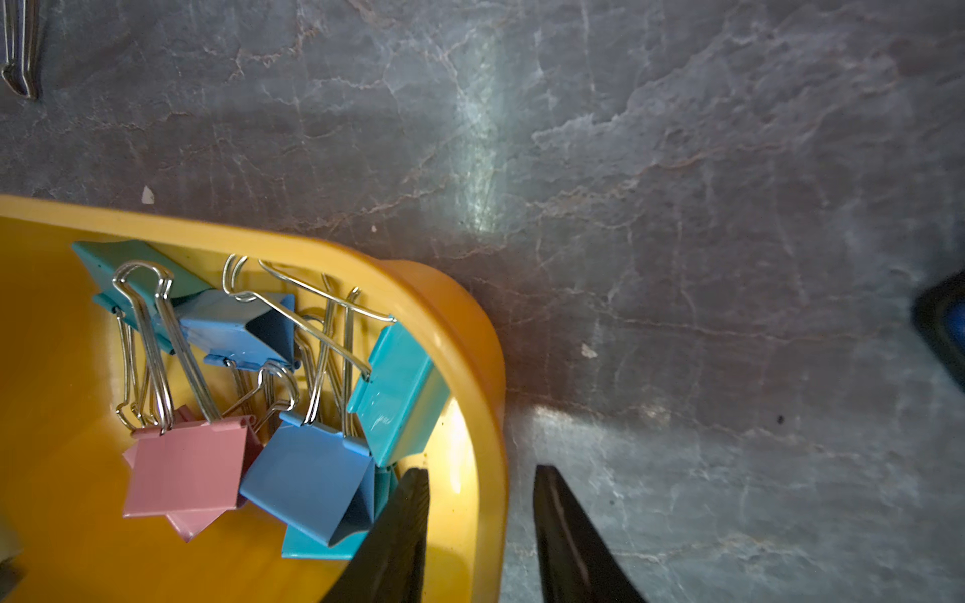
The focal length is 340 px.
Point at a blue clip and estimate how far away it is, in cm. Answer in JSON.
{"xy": [397, 403], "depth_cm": 11.5}
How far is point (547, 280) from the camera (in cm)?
12.5
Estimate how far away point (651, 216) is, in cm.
11.2
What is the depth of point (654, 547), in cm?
13.0
